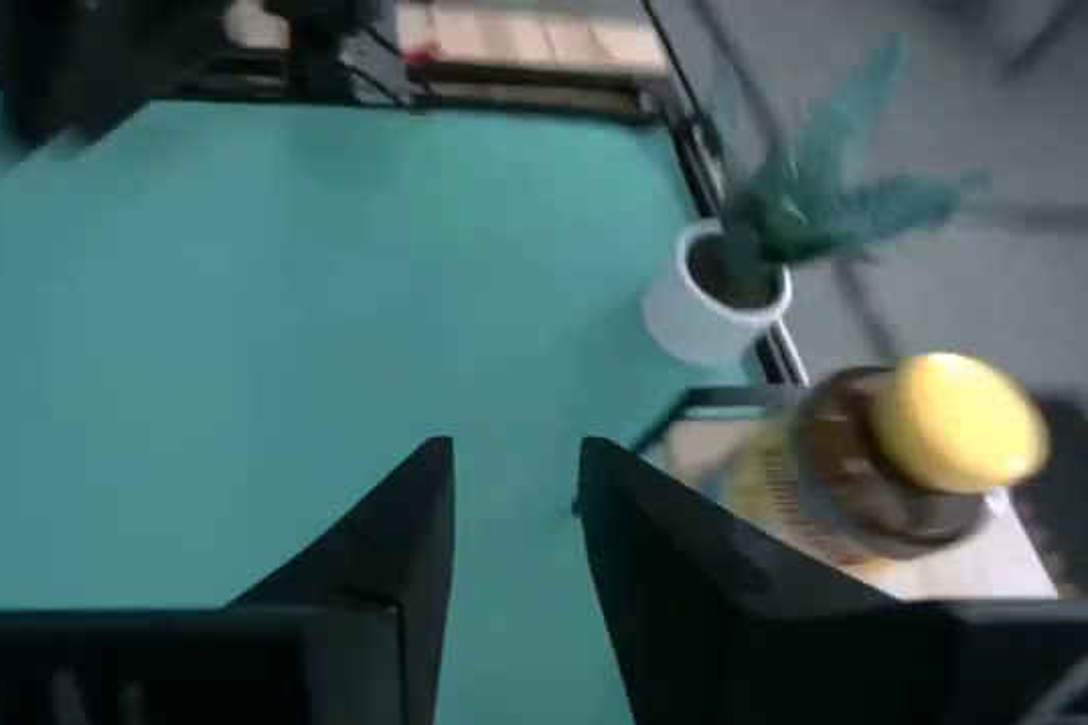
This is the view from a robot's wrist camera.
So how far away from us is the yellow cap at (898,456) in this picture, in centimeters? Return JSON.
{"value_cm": 20.1}
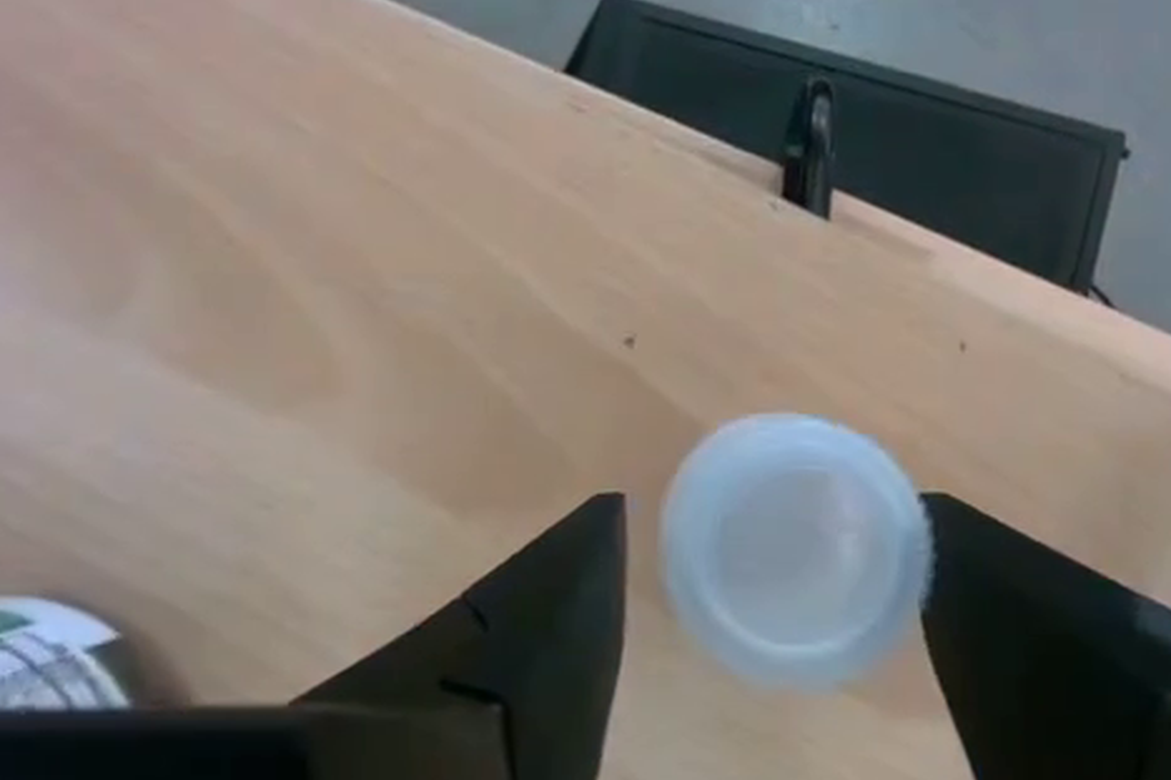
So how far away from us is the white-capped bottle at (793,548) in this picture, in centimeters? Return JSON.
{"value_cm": 9.5}
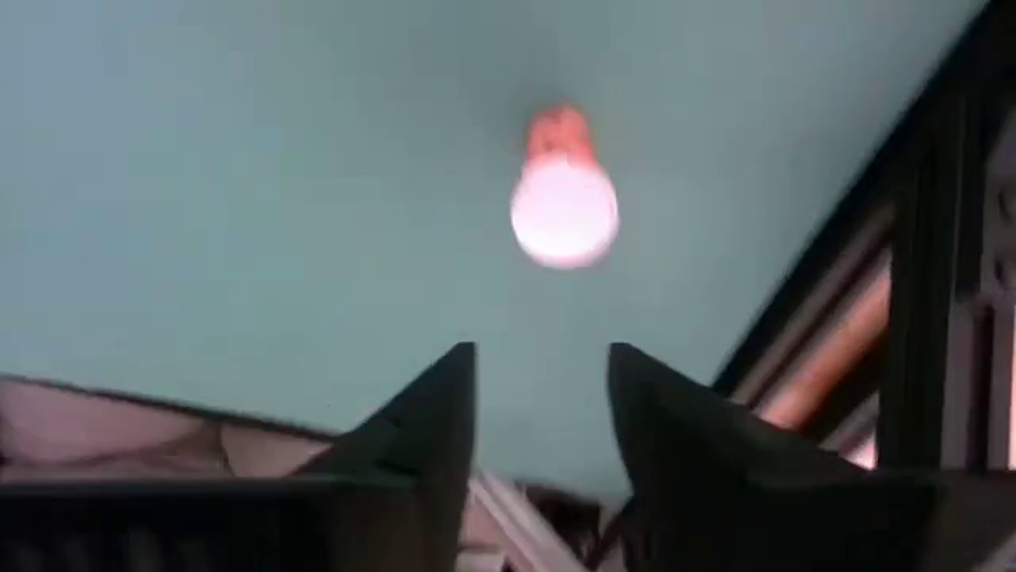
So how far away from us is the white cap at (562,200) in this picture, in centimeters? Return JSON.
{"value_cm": 12.3}
